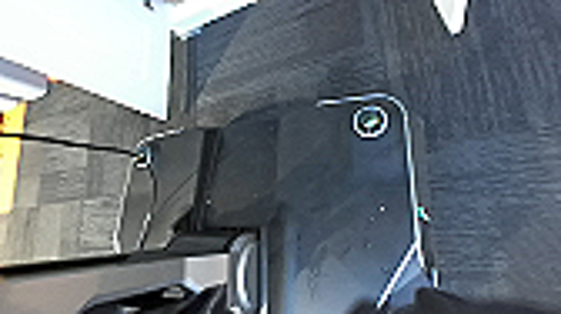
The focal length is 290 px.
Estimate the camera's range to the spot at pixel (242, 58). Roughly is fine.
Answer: 992 mm
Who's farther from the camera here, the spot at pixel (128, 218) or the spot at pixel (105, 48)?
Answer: the spot at pixel (105, 48)
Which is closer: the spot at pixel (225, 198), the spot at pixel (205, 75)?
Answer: the spot at pixel (225, 198)
